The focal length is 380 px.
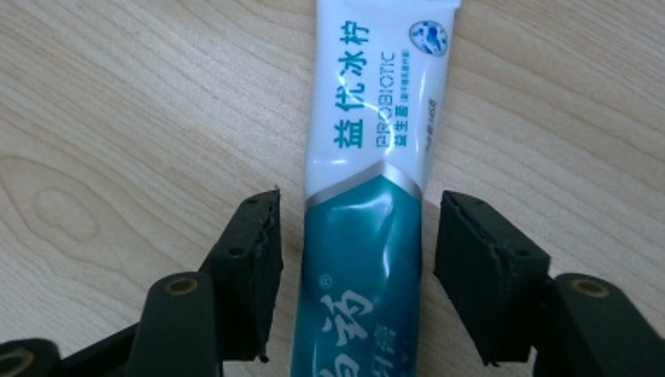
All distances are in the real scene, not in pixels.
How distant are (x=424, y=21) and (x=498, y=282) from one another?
0.262 feet

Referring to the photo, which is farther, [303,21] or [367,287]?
[303,21]

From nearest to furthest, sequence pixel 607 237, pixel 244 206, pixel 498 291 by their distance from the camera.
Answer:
pixel 498 291 < pixel 244 206 < pixel 607 237

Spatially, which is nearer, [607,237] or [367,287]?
[367,287]

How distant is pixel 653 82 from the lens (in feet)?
0.389

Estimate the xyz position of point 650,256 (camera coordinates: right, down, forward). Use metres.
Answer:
(0.095, 0.020, 0.112)

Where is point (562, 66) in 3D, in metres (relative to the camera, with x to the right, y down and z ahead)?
(0.073, -0.039, 0.121)

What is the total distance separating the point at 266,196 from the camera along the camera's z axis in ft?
0.311

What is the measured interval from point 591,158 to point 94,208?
0.521ft

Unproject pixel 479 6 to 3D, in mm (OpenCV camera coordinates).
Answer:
(48, -60, 124)

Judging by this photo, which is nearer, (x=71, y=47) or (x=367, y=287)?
(x=367, y=287)

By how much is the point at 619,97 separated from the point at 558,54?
0.075 ft

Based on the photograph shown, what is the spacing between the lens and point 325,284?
7.9 centimetres

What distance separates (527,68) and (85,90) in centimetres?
14.7

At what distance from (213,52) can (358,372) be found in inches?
4.24

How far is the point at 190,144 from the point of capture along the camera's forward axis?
0.402 ft

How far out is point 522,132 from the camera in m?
0.118

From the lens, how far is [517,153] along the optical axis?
0.386ft

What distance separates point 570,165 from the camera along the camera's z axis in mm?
116

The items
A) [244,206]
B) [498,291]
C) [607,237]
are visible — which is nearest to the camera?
[498,291]

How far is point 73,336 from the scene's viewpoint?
0.116m

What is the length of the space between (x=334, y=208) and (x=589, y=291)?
0.049 metres

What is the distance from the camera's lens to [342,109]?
0.096 m
